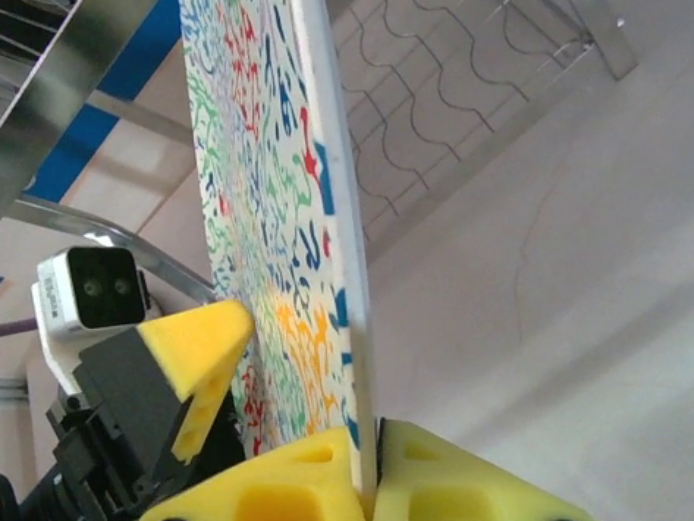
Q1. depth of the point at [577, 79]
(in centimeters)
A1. 47.8

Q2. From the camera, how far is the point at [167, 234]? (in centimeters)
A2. 83.9

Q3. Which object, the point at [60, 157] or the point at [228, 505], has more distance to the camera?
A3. point at [60, 157]

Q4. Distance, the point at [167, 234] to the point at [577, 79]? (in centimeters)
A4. 59.1

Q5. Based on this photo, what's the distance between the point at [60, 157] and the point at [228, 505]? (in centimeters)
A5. 78.1

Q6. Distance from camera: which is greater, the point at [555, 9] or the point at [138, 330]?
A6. point at [555, 9]

